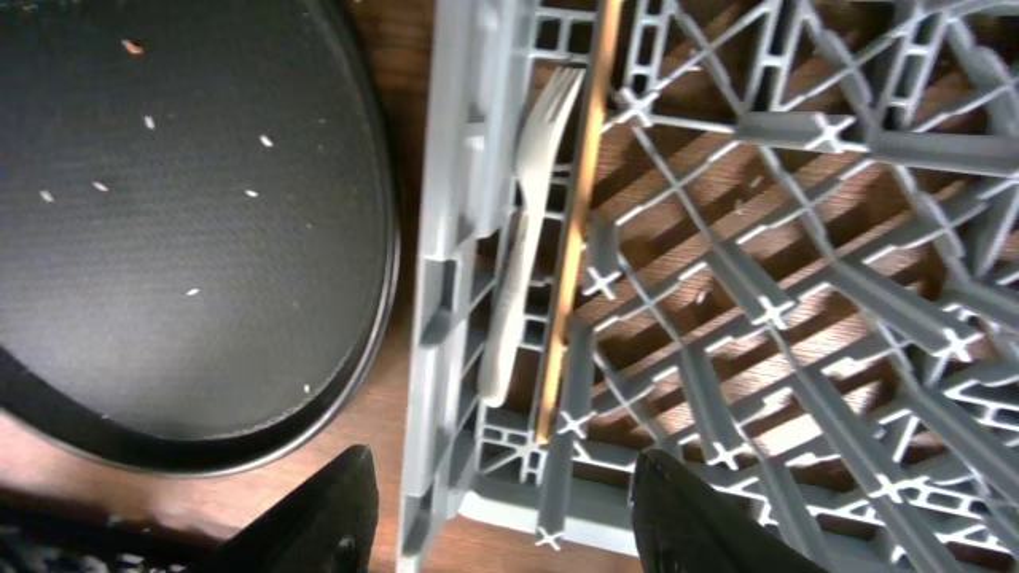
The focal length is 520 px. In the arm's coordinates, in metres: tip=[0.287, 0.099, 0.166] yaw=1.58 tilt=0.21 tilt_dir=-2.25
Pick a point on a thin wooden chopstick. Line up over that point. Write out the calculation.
Thin wooden chopstick: at (570, 261)
Where the gripper would land: (561, 266)
Error right in the picture ≈ 0.004 m
Error up in the picture ≈ 0.003 m
Picture right, in the arm's axes = (cos(yaw), sin(yaw)) = (cos(1.58), sin(1.58)) = (-0.009, 1.000)
Picture up, in the arm's axes = (-sin(yaw), cos(yaw)) = (-1.000, -0.009)
Move = error right · picture right + error up · picture up = 0.004 · (-0.009, 1.000) + 0.003 · (-1.000, -0.009) = (-0.003, 0.004) m
New position = tip + move = (0.287, 0.099) + (-0.003, 0.004) = (0.284, 0.103) m
Distance to move = √((-0.003)² + 0.004²) = 0.005 m
Already lined up (within 0.02 m)? 0.005 < 0.02, so yes
